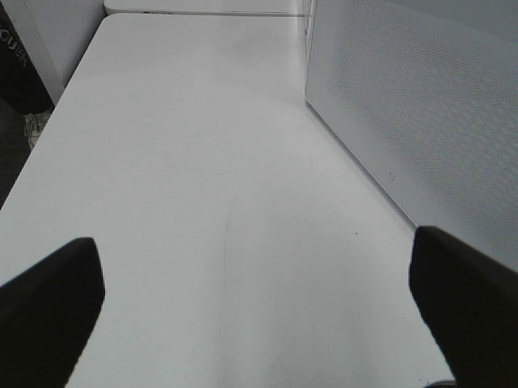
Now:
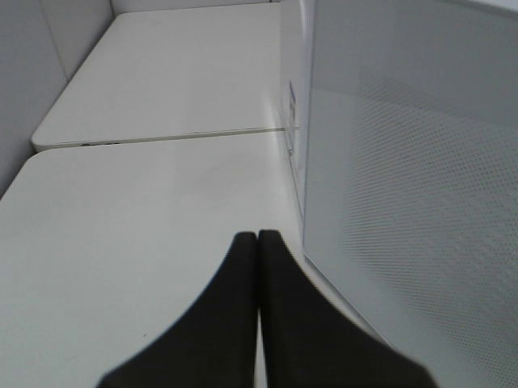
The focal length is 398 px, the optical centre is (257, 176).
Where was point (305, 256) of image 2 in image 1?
[307, 102]
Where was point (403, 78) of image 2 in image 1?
out of view
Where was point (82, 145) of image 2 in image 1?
[143, 12]
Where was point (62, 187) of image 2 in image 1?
[132, 43]
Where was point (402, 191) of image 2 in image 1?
[364, 44]
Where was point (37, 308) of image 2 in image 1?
[126, 115]
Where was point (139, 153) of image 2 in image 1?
[188, 23]
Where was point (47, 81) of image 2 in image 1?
out of view
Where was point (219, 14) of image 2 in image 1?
out of view
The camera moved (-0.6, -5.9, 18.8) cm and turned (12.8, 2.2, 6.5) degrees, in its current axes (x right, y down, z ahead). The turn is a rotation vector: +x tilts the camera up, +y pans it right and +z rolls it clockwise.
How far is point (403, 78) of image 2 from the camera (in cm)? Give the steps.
Match in image 1: out of view, so can't triangulate
Estimated depth ≈ 20.6 cm
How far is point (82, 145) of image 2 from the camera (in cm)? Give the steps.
Match in image 1: (143, 12)
Lens distortion: small
Without the rotation = (143, 12) rotated by (-12.8, -2.2, -6.5) degrees = (121, 121)
Parallax in x = 121 - 82 = 39 px
Pixels from centre = 121 - 257 = -136 px
Depth = (focal length · move right - pixels from centre · move ahead) / parallax = (398 · (-0.6) - (-136) · 18.8) / 39 = (-238.8 - (-2556.8)) / 39 = 2318 / 39 = 59.4 cm
